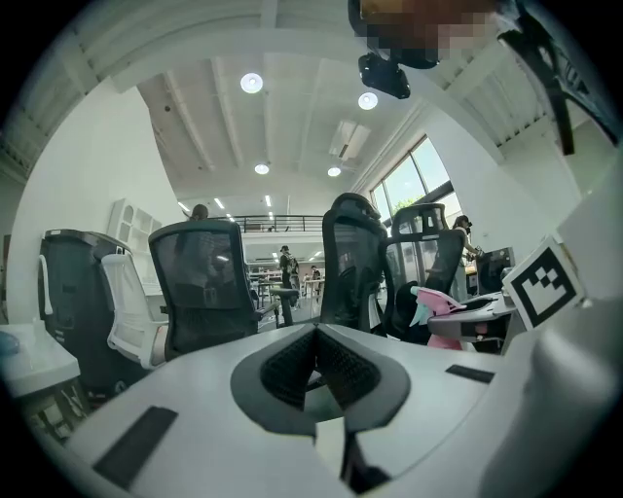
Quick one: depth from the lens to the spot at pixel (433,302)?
Maybe 0.6 feet.
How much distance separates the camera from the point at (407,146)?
Estimated at 10.4 feet.
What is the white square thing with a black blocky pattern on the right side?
It is a printed fiducial marker, the kind used for visual tracking.
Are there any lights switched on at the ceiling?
Yes, several round lights are glowing on the ceiling.
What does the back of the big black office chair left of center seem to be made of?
It seems to be made of a see-through mesh fabric in a plastic frame.
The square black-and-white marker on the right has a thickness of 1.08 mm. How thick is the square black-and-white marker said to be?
The marker is listed as 1.08 mm thick.
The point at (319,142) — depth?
14.1 feet from the camera.
